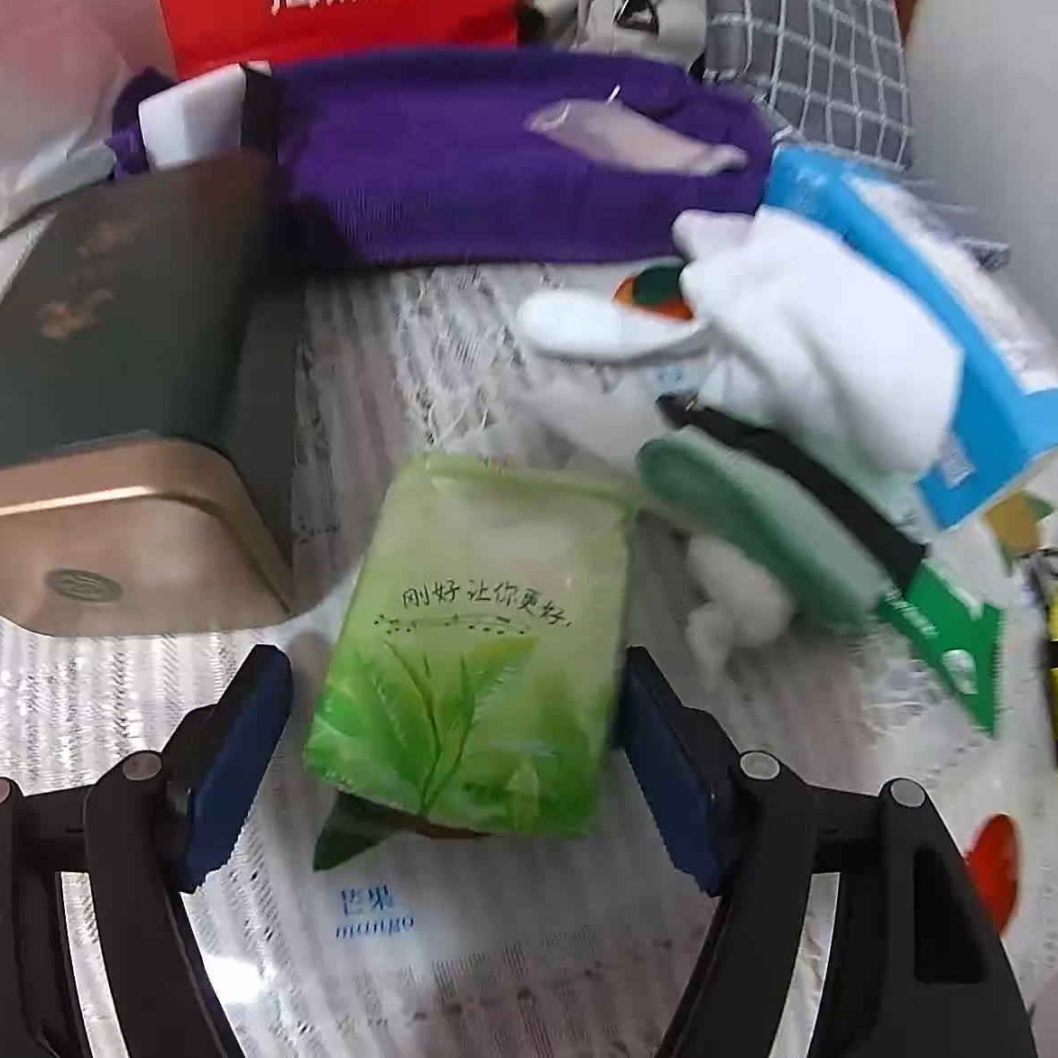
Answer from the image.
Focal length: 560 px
Operator: Between the dark tin box near <97, 390> and the white soft toy near <803, 335>, which is at greater depth?
Robot: The white soft toy
Operator: Depth reading at the fruit-print tablecloth near <7, 697>?
Robot: Approx. 11 centimeters
Operator: How far should the jaws open to grab the green tissue pack near <478, 653>?
Robot: Approx. 5 centimeters
Operator: Estimate the camera's range to the green tissue pack near <478, 653>.
Robot: Approx. 10 centimeters
